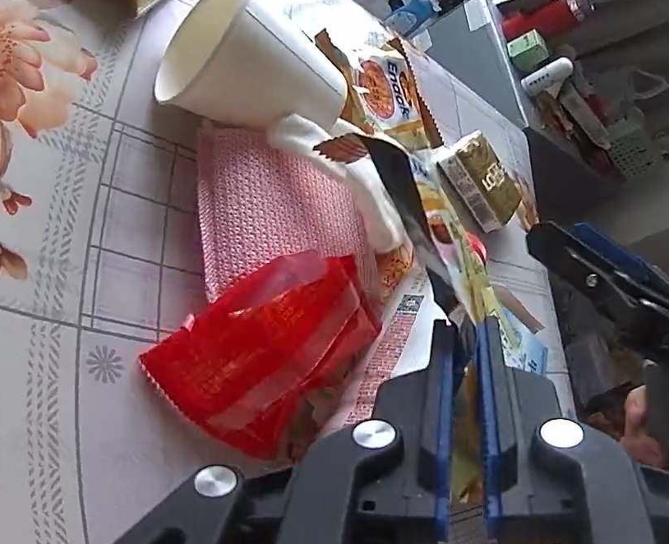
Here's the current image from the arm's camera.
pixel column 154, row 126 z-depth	23.0 centimeters
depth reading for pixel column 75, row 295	18.3 centimeters
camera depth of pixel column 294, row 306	19.7 centimeters
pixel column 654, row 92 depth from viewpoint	101.6 centimeters
